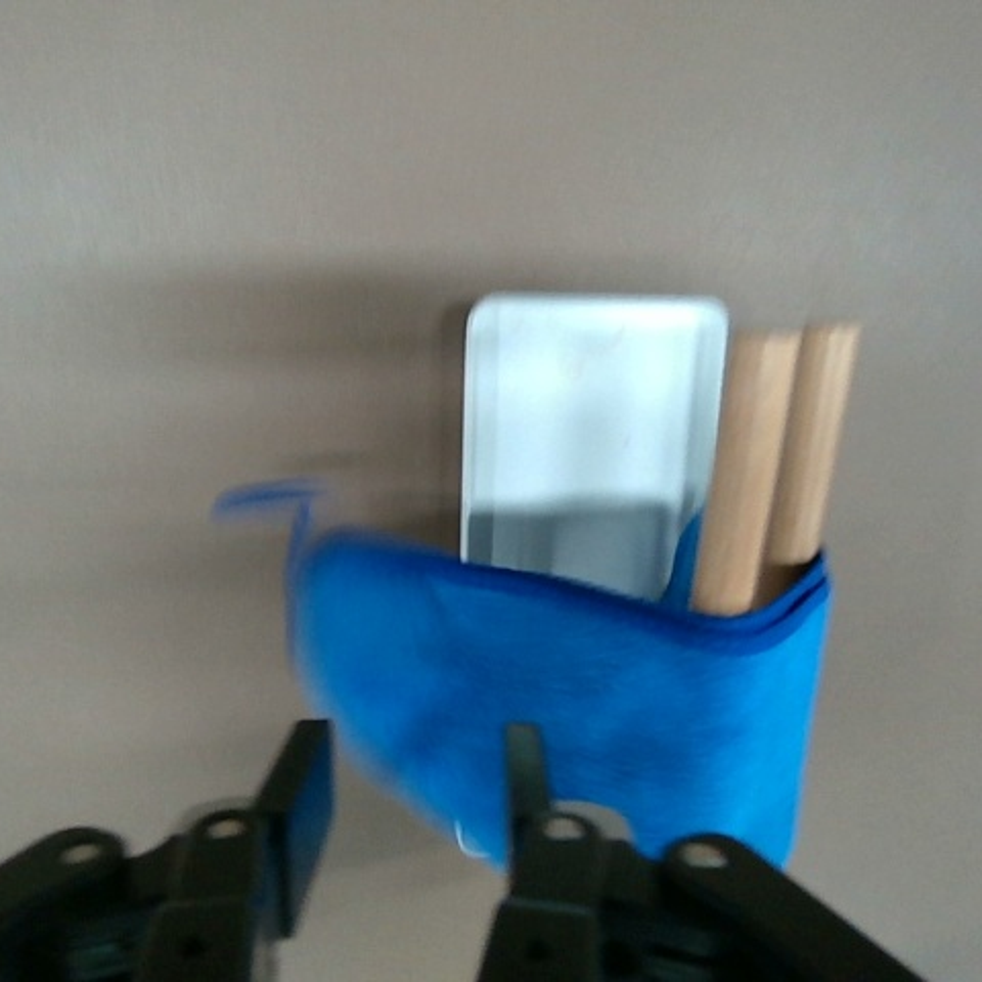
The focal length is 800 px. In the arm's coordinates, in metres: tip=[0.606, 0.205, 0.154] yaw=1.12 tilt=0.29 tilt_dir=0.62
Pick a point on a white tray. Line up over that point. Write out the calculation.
White tray: at (592, 393)
Where the gripper would land: (367, 659)
Gap right in the image ~ 0.104 m
Gap up in the image ~ 0.067 m
Image right, in the arm's axes = (cos(yaw), sin(yaw)) = (cos(1.12), sin(1.12)) = (0.436, 0.900)
Image up, in the arm's axes = (-sin(yaw), cos(yaw)) = (-0.900, 0.436)
Move = gap right * image right + gap up * image up = 0.104 * (0.436, 0.900) + 0.067 * (-0.900, 0.436) = (-0.015, 0.123) m
New position = tip + move = (0.606, 0.205) + (-0.015, 0.123) = (0.591, 0.328) m
Length of the move = sqrt((-0.015)**2 + 0.123**2) = 0.124 m
Lined up before the move (within 0.02 m)? 0.124 >= 0.02, so no
